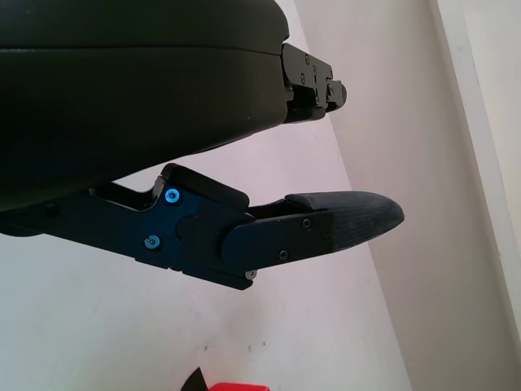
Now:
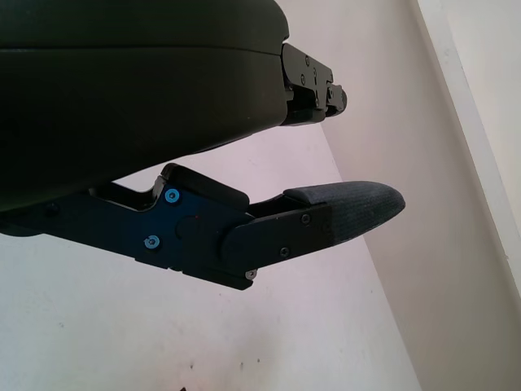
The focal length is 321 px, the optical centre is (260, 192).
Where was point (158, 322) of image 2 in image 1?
[176, 307]
